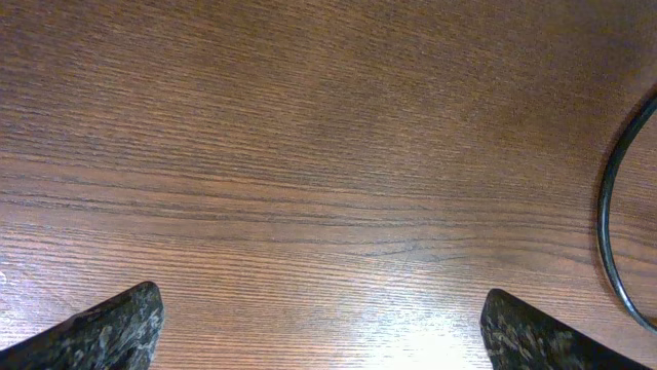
how far apart the surface at (207, 201) and the surface at (333, 137) Roughly 0.068 meters.
Check which of the surface at (21, 214) and the surface at (590, 157) is farther from the camera. The surface at (590, 157).
What is the direct line distance between the surface at (634, 66) and the surface at (193, 162)? Roughly 0.256 meters.
How much distance lies between the surface at (163, 86) and the surface at (590, 157), point to point? Roughly 0.242 meters.
Is the surface at (634, 66) farther from the camera than the surface at (207, 201)? Yes.
The surface at (333, 137) — depth? Roughly 0.166 meters.
what depth is the surface at (163, 86) at Roughly 0.145 meters.
What's the depth to the surface at (193, 162)? Roughly 0.154 meters.
